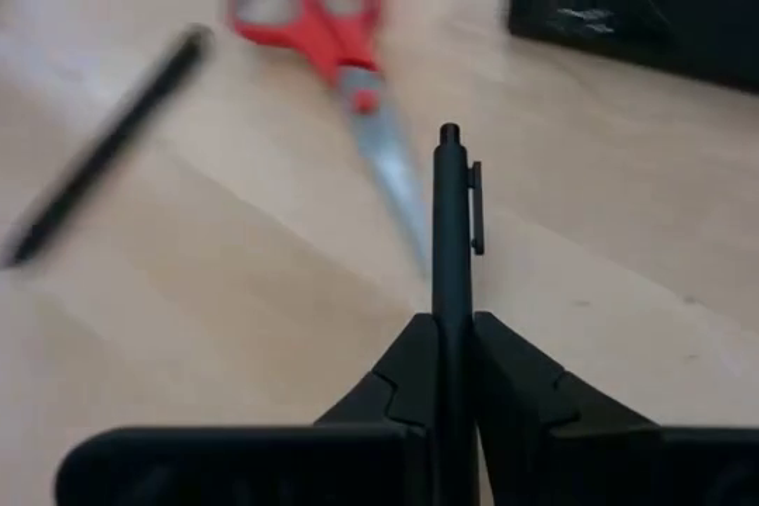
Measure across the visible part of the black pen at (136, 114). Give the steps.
Physical size ≈ 15.2 cm
Edge pixels: (10, 266), (208, 28)
Size in the image = √((208 − 10)² + (266 − 28)²) = 310 px
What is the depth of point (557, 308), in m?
0.135
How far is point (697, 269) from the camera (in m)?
0.130
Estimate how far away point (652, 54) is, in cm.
15.8
